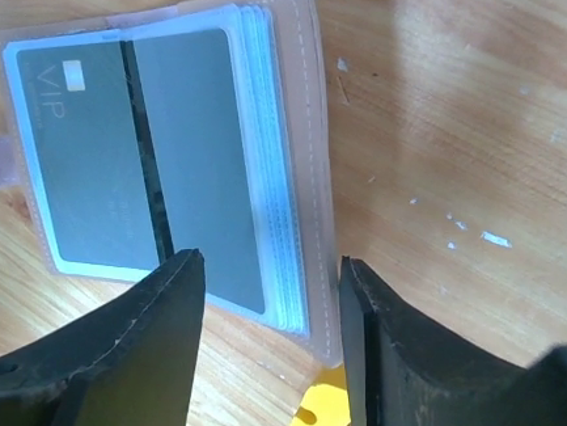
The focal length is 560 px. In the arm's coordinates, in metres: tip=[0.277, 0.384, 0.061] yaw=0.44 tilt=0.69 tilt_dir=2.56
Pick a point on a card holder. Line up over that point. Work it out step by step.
Card holder: at (168, 102)
Going straight down, the gripper lands at: (293, 244)
Error right in the picture ≈ -0.049 m
Error up in the picture ≈ 0.036 m
Picture right, in the arm's axes = (cos(yaw), sin(yaw)) = (cos(0.44), sin(0.44)) = (0.905, 0.426)
Picture up, in the arm's axes = (-sin(yaw), cos(yaw)) = (-0.426, 0.905)
Move = error right × picture right + error up × picture up = -0.049 × (0.905, 0.426) + 0.036 × (-0.426, 0.905) = (-0.060, 0.012) m
New position = tip + move = (0.277, 0.384) + (-0.060, 0.012) = (0.217, 0.396) m
Length of the move = √((-0.060)² + 0.012²) = 0.061 m
Lined up to begin with (within 0.02 m)? 0.061 ≥ 0.02, so no
